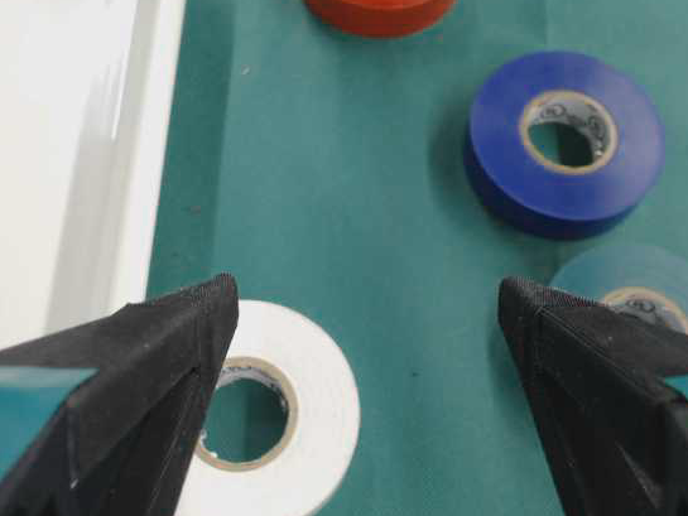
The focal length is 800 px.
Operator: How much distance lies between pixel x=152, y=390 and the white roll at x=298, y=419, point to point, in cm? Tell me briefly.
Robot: The distance from pixel x=152, y=390 to the white roll at x=298, y=419 is 13.9 cm.
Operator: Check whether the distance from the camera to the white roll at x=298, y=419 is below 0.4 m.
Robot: Yes.
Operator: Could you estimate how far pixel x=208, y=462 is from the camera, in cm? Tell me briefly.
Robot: Along the camera's viewing axis, pixel x=208, y=462 is 24.7 cm out.
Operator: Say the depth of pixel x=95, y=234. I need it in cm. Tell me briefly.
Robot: From where the picture was taken, pixel x=95, y=234 is about 29.3 cm away.
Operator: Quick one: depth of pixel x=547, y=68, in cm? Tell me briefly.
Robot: Seen from the camera, pixel x=547, y=68 lies at a depth of 31.4 cm.
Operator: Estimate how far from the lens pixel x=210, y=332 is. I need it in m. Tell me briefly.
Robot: Looking through the camera, pixel x=210, y=332 is about 0.148 m away.
